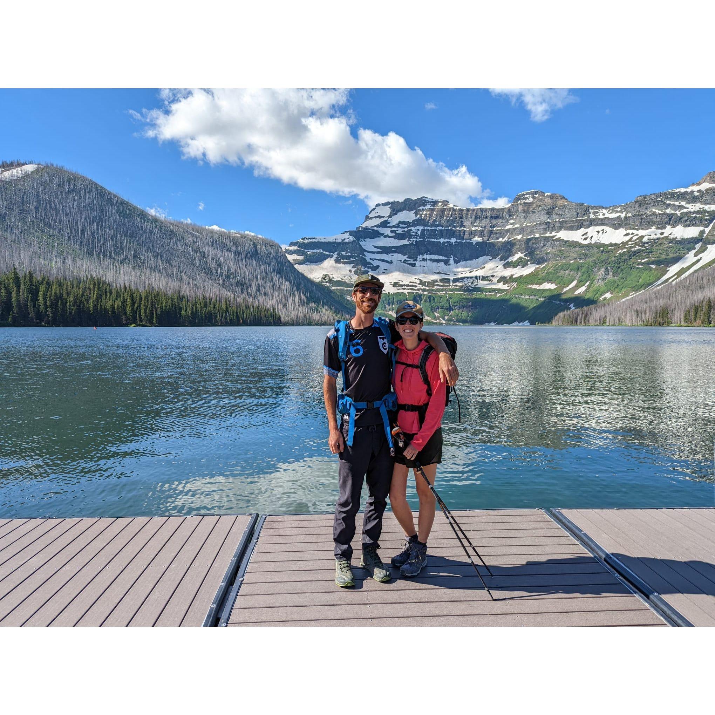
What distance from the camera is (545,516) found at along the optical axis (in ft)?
25.3

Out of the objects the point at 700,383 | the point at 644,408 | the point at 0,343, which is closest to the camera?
the point at 644,408

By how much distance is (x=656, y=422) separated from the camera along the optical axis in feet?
72.2

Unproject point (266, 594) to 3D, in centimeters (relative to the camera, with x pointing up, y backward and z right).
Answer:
(-279, -540, -107)

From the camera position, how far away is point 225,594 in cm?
543

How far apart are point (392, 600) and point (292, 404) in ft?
71.7

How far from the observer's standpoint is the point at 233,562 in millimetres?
6117

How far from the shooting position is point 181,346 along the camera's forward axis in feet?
233

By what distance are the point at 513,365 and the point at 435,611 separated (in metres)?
46.7

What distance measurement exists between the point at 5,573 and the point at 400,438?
546 centimetres

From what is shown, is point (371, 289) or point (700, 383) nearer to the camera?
point (371, 289)

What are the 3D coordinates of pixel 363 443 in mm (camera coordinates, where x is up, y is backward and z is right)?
(-1058, -5652, 71)

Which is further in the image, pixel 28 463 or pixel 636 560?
pixel 28 463

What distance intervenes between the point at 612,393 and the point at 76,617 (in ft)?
106

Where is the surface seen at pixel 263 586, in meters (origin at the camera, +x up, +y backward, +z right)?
(-2.78, -5.57, -1.14)

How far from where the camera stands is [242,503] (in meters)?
12.5

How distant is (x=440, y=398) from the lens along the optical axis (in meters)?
5.56

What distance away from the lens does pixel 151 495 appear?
1298 cm

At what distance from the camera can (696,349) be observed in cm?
6656

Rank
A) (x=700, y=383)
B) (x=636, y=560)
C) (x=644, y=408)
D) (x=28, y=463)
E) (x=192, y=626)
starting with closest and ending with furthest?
(x=192, y=626) → (x=636, y=560) → (x=28, y=463) → (x=644, y=408) → (x=700, y=383)

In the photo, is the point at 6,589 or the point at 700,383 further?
the point at 700,383

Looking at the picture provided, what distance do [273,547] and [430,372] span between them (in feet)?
11.3

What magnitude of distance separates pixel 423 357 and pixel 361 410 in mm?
995
